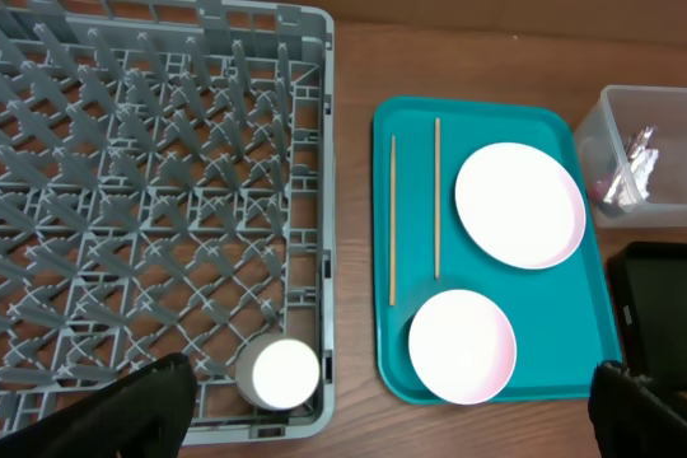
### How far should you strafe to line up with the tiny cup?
left: 9.1 cm

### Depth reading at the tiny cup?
34.7 cm

